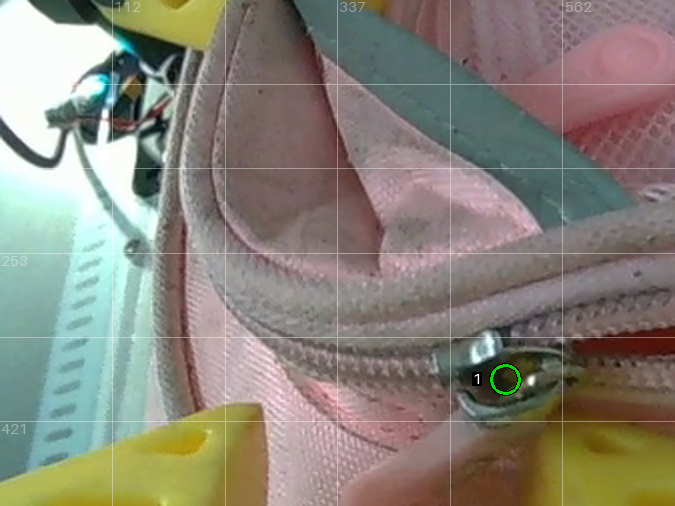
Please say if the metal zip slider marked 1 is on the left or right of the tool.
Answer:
right
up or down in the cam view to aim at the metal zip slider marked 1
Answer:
up
